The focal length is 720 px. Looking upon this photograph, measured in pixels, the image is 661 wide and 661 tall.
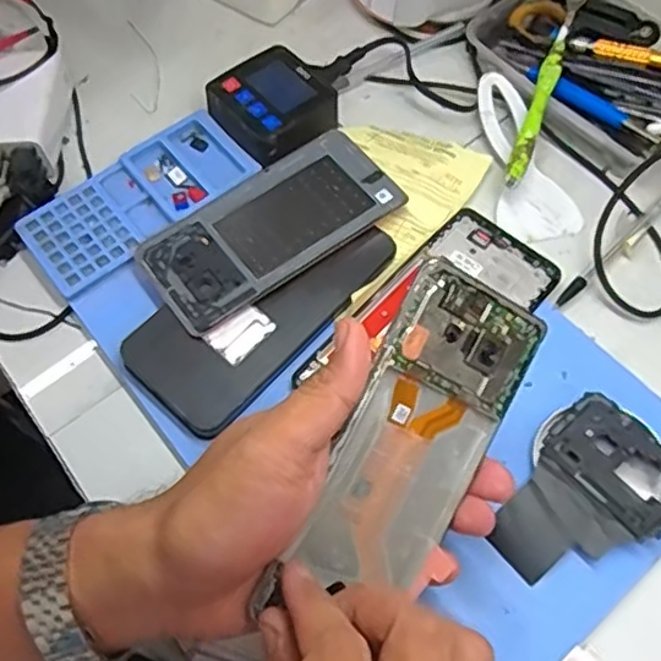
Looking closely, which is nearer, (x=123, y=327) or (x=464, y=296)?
(x=464, y=296)

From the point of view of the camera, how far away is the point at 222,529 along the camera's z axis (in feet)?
0.860

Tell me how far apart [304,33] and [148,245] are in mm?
241

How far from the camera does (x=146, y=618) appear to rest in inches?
11.24

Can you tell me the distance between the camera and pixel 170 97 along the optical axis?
0.523 meters

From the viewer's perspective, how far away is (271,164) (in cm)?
45.7

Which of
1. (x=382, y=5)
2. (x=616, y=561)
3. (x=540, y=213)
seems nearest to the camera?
(x=616, y=561)

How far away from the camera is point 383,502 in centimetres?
31.6

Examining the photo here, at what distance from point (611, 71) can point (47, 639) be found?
1.567ft

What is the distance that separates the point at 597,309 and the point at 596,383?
50mm

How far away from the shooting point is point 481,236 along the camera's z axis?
45.4cm

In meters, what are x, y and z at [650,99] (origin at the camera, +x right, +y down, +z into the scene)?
(0.218, -0.159, 0.500)

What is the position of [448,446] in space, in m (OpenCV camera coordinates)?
(0.051, 0.050, 0.325)

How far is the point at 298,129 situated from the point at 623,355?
0.787ft

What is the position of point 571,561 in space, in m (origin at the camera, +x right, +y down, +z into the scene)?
(0.115, 0.110, 0.366)

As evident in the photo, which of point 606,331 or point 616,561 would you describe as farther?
point 606,331

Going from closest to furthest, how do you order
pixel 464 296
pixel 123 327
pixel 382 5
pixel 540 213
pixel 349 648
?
pixel 349 648, pixel 464 296, pixel 123 327, pixel 540 213, pixel 382 5

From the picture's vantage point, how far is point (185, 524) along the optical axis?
264mm

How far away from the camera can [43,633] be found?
0.287 meters

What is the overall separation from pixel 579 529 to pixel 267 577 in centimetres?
16.2

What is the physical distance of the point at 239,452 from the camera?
26.6 centimetres

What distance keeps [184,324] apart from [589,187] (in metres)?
0.283
